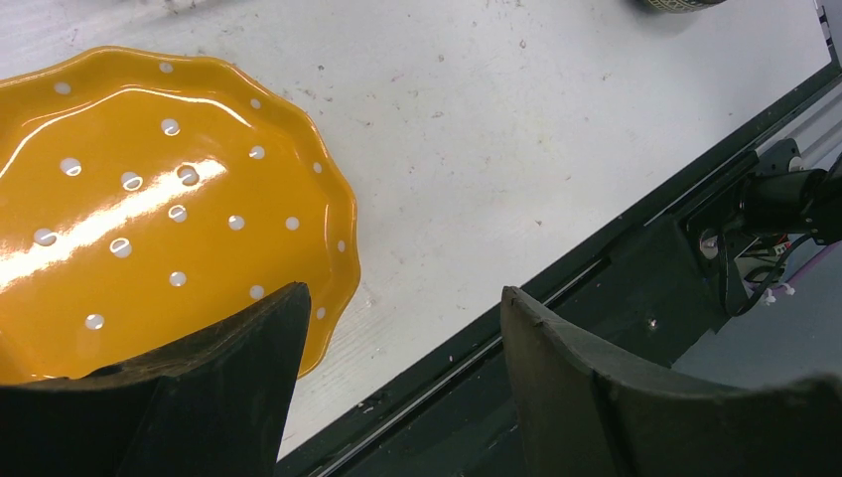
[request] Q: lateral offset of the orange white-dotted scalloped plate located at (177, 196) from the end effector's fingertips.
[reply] Left 12.4 centimeters
